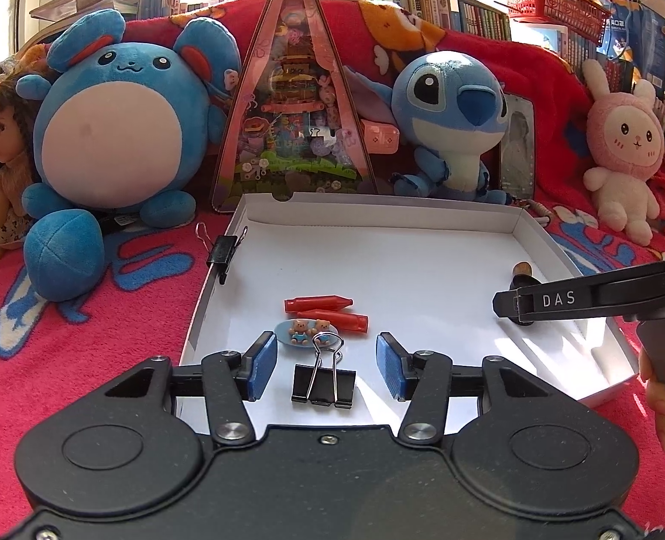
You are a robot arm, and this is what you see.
Q1. How far away from the viewer does the white tray located at (416, 256) sit? Round it. Don't use digits.
A1. Eleven inches

Q2. If I'm looking through this camera, how far away is the black binder clip located at (323, 383)? Round it. Don't use digits.
A2. Six inches

Q3. hey which is further back, the red blanket located at (95, 334) or the blue round plush located at (112, 132)
A3. The blue round plush

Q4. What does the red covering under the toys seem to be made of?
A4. Soft, fuzzy fabric

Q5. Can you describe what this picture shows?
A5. A black two-fingered gripper reaches toward a shallow white box holding binder clips and small red items, with plush toys and a triangular toy case behind it on a red blanket.

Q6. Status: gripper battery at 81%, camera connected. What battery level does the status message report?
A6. The gripper battery is at 81%.

Q7. how about point (498, 127), is it farther than 20 inches from the camera
A7. No

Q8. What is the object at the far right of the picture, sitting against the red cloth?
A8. It is a pink and white plush toy with long rabbit-like ears.

